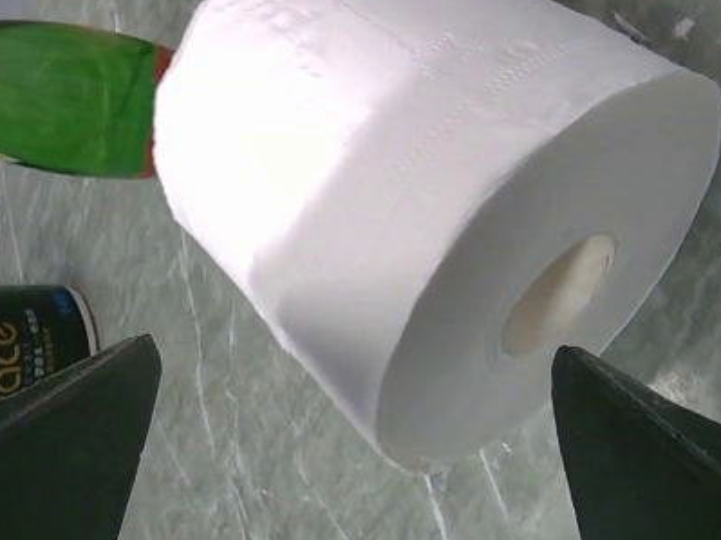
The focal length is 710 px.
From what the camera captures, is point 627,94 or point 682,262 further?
point 682,262

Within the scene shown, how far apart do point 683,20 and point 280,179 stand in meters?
0.13

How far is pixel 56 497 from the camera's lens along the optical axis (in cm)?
10.6

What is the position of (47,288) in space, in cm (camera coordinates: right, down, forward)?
(-20.9, 1.2, 47.8)

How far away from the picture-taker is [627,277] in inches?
7.32

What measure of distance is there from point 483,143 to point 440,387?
0.184 feet

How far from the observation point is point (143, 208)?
41.9 cm

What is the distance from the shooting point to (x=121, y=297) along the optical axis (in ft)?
1.44

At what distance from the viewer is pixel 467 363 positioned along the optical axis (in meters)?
0.15

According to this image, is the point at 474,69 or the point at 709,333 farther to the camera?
the point at 709,333

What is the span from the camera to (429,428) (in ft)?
0.54

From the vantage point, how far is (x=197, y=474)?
15.02 inches

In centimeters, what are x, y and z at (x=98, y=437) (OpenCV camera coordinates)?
(-4.4, 2.8, 12.0)

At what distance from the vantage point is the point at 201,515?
379mm

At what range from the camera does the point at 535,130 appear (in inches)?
4.80

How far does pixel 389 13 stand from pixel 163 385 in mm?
307

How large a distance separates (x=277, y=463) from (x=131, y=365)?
210mm

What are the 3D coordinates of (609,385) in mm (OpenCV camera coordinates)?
(41, 19, 114)

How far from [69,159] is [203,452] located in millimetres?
164

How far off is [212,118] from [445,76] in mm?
60

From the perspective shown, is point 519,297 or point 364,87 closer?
point 364,87

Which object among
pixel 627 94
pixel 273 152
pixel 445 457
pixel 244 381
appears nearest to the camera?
pixel 627 94

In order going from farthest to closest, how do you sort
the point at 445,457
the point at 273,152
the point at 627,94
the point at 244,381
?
the point at 244,381 → the point at 445,457 → the point at 273,152 → the point at 627,94
